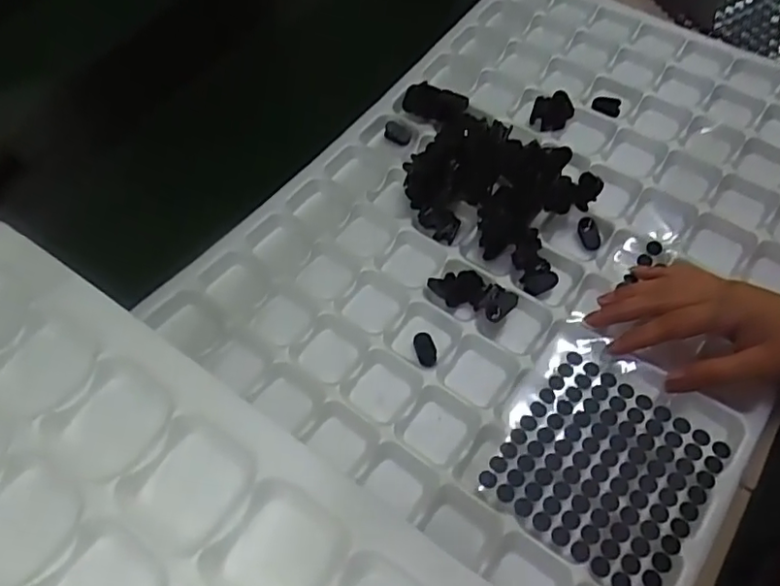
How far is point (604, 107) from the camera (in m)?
0.478
